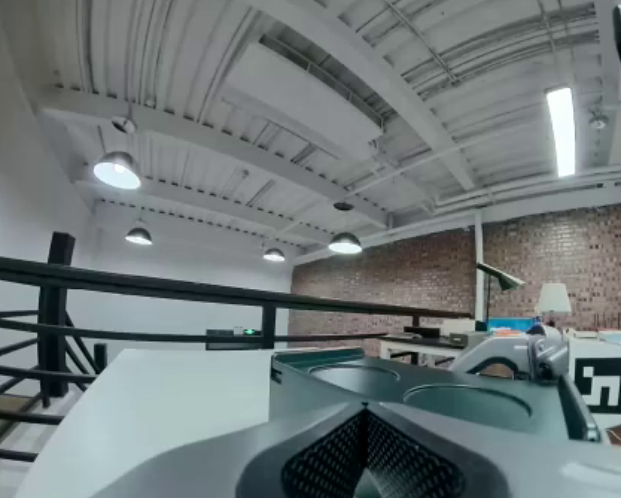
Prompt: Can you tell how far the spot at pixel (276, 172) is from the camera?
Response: roughly 2.82 m

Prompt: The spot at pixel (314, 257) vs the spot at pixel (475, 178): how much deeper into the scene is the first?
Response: roughly 2.85 m

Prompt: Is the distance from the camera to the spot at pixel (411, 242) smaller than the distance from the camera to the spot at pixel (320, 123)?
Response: no

